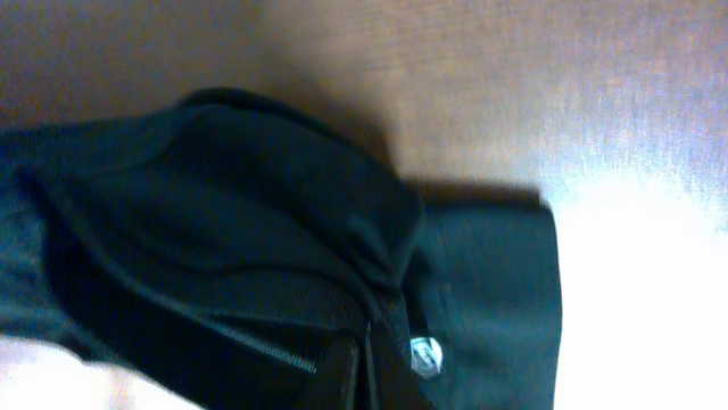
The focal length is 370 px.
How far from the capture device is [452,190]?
208mm

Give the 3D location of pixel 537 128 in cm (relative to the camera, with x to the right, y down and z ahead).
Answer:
(8.9, -3.8, 18.6)

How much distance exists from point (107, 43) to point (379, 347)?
26.1cm

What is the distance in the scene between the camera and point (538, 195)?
0.197 metres

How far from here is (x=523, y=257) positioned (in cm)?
20.5

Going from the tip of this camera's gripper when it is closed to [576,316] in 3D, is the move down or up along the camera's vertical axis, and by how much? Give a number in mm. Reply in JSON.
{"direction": "down", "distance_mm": 31}

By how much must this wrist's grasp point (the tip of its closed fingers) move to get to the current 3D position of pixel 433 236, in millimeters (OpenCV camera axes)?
(42, -17, 115)

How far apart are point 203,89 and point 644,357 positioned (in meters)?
0.307

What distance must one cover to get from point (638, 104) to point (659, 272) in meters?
0.091

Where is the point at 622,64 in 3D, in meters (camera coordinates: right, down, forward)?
(0.120, -0.064, 0.167)

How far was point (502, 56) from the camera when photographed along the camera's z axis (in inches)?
7.04

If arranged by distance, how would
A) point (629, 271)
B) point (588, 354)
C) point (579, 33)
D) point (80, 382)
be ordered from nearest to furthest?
point (579, 33)
point (629, 271)
point (588, 354)
point (80, 382)

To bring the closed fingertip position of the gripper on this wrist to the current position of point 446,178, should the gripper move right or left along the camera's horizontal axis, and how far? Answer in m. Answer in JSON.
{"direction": "right", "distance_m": 0.048}

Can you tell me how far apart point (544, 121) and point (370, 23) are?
0.101 meters

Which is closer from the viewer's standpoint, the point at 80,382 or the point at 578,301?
the point at 578,301

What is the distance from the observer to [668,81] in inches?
6.51

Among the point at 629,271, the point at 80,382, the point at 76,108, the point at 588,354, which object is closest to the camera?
the point at 629,271

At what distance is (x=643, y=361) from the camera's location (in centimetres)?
21.4

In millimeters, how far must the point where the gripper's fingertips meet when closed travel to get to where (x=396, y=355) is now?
25

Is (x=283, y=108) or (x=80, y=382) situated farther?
(x=80, y=382)

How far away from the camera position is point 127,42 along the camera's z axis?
227mm

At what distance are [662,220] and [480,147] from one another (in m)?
0.098

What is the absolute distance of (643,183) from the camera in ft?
0.597

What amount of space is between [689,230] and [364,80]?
183 millimetres

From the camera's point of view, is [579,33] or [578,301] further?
[578,301]

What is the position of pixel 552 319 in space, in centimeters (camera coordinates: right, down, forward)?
(11.1, 6.7, 21.2)

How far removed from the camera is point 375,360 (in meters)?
0.070
